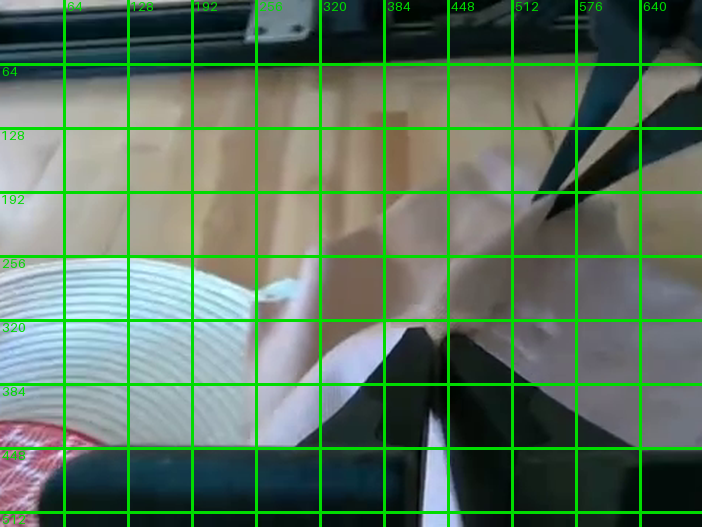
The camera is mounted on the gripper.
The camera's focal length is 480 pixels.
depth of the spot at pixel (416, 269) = 27.5 cm.
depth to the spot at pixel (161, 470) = 3.5 cm.
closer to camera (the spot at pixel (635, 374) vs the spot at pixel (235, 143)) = The spot at pixel (635, 374).
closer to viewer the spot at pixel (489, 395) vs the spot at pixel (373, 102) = The spot at pixel (489, 395).
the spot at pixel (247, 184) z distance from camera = 33.4 cm.
